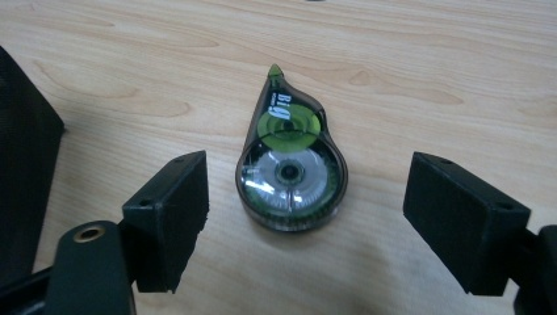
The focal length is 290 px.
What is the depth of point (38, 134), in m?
0.128
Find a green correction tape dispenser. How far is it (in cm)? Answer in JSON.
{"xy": [290, 168], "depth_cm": 12.6}
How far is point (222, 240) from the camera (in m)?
0.124
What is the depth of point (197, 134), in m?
0.159
